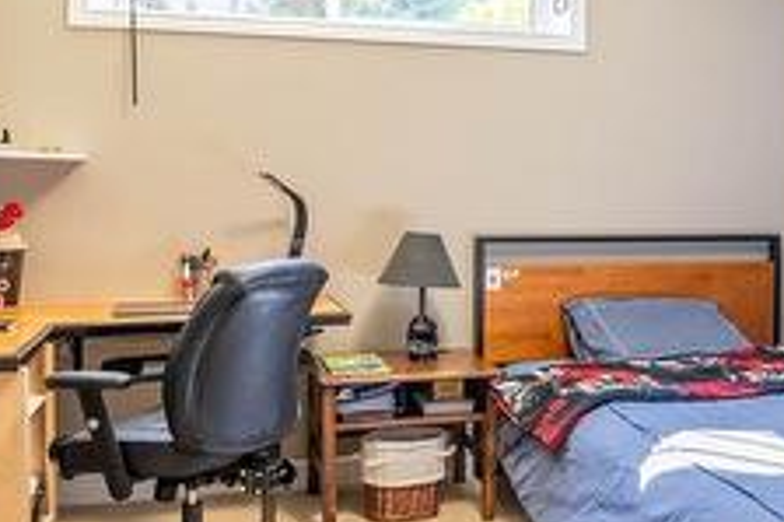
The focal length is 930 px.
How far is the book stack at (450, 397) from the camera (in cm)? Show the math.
Edge pixels: (419, 401), (475, 398)
True size: about 21.0 cm
Size in the image = sqrt((475 - 419)^2 + (401 - 398)^2) = 56 px
Distance = focal length * true size / size in the image = 930 * 21.0 / 56 = 348.8 cm
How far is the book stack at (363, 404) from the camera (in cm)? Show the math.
Edge pixels: (336, 406), (396, 399)
True size: about 21.4 cm
Size in the image = sqrt((396 - 336)^2 + (406 - 399)^2) = 60 px
Distance = focal length * true size / size in the image = 930 * 21.4 / 60 = 331.7 cm
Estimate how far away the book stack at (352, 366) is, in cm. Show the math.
Edge pixels: (322, 363), (390, 366)
True size: about 24.6 cm
Size in the image = sqrt((390 - 322)^2 + (366 - 363)^2) = 68 px
Distance = focal length * true size / size in the image = 930 * 24.6 / 68 = 336.4 cm
